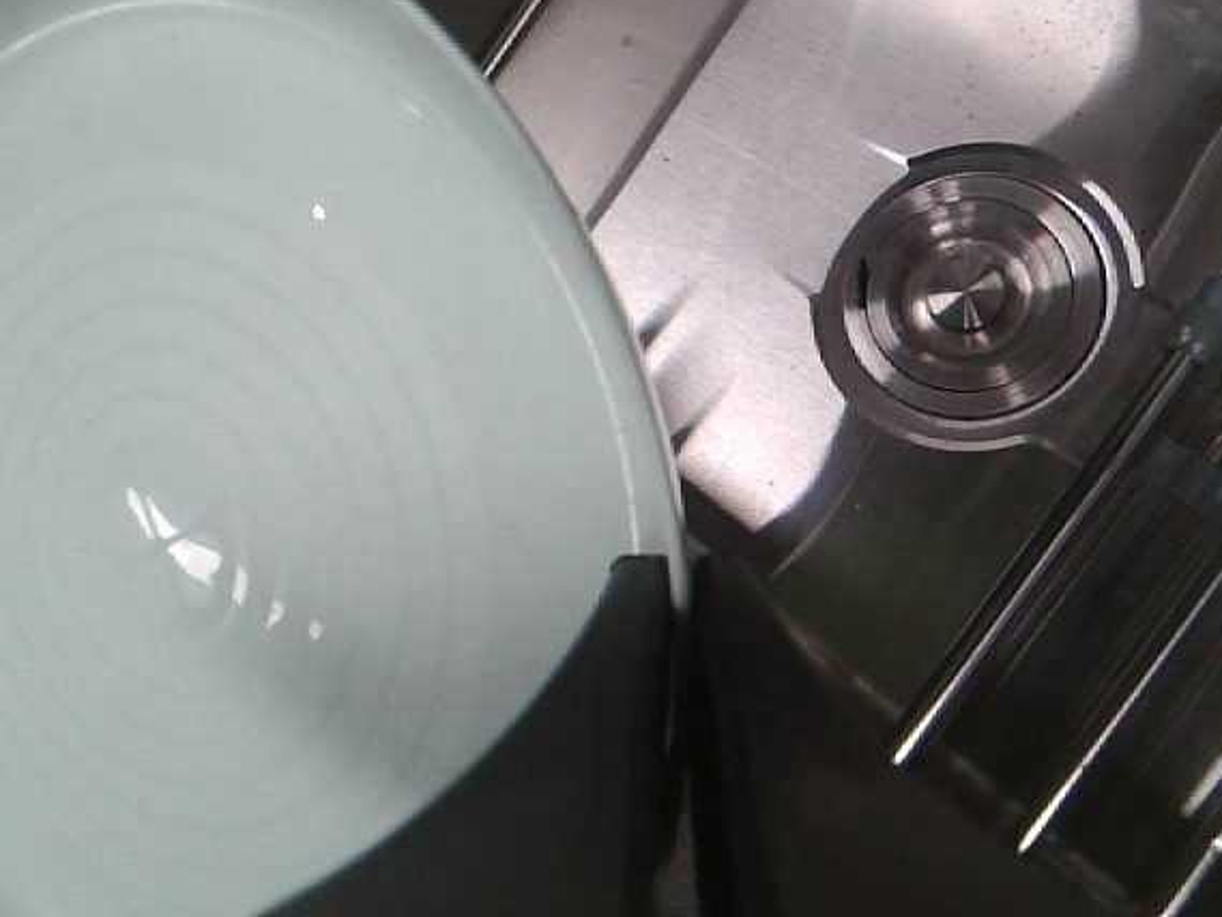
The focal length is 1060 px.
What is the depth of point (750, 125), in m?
0.500
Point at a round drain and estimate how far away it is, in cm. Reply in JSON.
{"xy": [971, 293], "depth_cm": 44.5}
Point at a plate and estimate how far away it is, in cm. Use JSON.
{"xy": [336, 456], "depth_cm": 14.3}
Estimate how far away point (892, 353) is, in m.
0.451
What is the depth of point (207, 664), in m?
0.151
